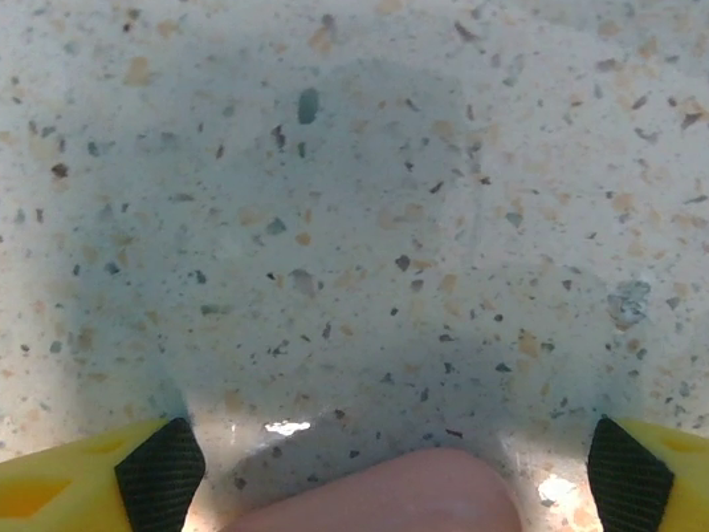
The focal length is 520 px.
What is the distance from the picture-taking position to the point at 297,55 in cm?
8.0

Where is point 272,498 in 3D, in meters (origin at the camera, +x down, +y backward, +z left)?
(0.044, -0.099, 0.015)

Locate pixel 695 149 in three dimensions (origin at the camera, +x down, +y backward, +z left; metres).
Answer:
(-0.019, -0.081, -0.056)

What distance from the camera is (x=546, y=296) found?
8.8 cm

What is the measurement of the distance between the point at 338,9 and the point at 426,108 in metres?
0.02

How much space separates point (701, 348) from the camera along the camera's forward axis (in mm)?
89

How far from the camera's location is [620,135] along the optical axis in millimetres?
81

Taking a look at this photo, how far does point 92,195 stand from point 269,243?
30 millimetres

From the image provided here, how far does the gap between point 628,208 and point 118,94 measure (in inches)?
3.32

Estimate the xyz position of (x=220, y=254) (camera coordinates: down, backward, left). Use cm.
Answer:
(-0.2, -8.8, 2.2)

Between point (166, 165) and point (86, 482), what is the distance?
47 mm

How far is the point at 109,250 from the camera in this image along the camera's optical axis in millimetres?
88

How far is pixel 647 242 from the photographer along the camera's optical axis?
0.09 meters

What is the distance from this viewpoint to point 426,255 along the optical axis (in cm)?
8.7

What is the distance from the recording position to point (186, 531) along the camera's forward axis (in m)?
0.10

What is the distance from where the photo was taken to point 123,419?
9.6 cm

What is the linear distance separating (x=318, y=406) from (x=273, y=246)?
0.03 m

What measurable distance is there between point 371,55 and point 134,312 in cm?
5.8
